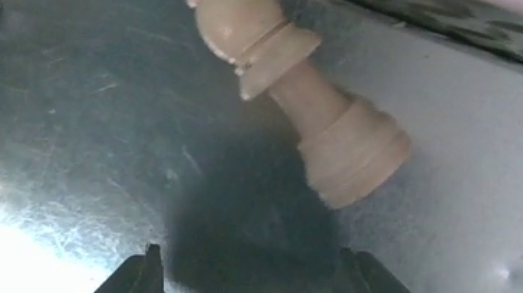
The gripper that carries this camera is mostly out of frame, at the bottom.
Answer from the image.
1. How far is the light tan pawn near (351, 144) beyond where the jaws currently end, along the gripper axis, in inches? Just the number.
0.2
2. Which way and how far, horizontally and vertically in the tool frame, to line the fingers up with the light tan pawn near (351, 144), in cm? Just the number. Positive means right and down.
1.6, -2.5
